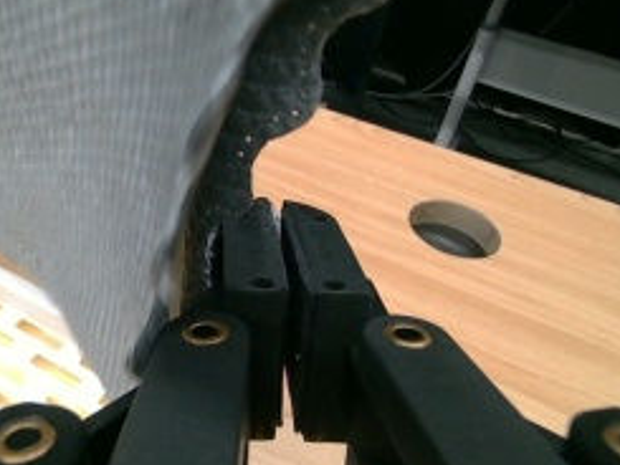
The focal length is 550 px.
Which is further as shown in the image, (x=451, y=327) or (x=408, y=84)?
(x=408, y=84)

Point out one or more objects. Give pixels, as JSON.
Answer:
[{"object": "cloth", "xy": [8, 92]}]

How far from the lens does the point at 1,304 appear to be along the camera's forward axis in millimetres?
204

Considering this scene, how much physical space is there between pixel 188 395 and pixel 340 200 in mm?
267

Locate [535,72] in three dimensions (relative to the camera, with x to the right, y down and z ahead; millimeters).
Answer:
(543, -395, 1437)

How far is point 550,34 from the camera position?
1626 mm

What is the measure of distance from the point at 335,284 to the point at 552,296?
239mm

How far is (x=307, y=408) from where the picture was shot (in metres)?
0.084

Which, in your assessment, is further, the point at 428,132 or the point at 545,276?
the point at 428,132

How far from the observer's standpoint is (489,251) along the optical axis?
0.315m

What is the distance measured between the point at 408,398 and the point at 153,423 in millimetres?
28

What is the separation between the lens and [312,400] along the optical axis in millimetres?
83

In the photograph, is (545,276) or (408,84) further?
(408,84)

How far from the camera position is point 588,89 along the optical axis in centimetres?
141.1

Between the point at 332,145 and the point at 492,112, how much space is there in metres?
1.669

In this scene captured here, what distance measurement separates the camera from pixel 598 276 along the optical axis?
0.311 metres

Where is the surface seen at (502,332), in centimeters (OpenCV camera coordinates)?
(8.6, 4.5, 26.5)

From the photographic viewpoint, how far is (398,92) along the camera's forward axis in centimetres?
186.3
